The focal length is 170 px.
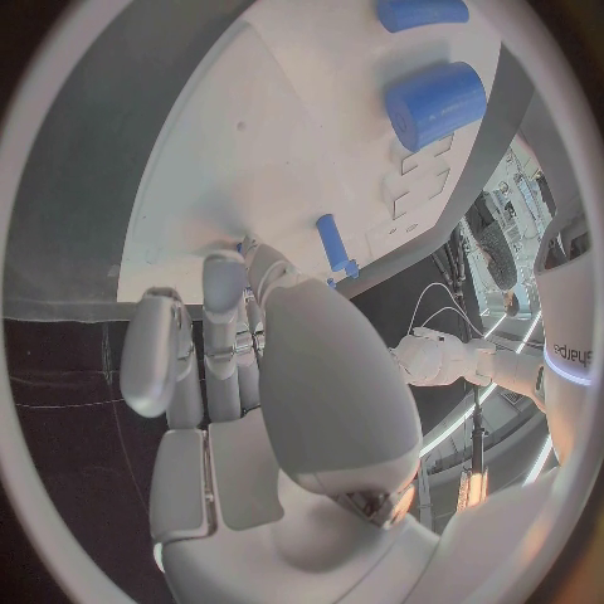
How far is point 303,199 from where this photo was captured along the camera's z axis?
11.8 centimetres

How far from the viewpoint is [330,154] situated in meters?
0.092

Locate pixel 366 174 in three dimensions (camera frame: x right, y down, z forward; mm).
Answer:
(57, -82, 116)

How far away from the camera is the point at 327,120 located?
7.1 cm

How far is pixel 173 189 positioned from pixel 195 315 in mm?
216

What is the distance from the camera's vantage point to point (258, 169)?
0.084 metres

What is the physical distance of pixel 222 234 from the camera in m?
0.118

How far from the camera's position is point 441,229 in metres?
0.338

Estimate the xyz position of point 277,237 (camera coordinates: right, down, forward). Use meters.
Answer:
(-0.016, -0.046, 0.147)

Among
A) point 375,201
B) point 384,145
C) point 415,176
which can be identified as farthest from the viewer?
point 375,201

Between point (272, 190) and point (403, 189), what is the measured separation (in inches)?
4.60

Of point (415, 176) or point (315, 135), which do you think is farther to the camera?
point (415, 176)

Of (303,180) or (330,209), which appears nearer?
(303,180)

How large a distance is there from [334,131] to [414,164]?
81 millimetres

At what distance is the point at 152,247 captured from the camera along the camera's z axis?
104 millimetres

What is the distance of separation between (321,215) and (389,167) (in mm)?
70

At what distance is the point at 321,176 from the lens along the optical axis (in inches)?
4.16

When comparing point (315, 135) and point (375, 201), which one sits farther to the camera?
point (375, 201)

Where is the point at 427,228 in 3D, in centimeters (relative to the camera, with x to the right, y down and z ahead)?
(28.1, -12.5, 28.7)

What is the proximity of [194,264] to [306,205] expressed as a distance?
4.57 inches

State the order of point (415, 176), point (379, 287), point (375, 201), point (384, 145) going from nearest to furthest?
point (384, 145)
point (415, 176)
point (375, 201)
point (379, 287)

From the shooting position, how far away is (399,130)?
6.9 centimetres
